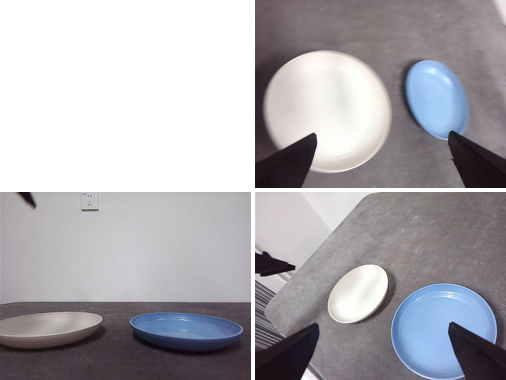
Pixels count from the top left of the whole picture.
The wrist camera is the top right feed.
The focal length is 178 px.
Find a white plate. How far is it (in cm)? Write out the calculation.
Location: (327, 110)
Edges: (274, 74), (382, 146)
Size in the image = sqrt((382 - 274)^2 + (146 - 74)^2) = 130 px
Actual size ≈ 20.6 cm
Depth = focal length * actual size / size in the image = 178 * 20.6 / 130 = 28.2 cm
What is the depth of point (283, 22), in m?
0.31
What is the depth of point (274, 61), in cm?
28.9
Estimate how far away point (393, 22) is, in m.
0.46
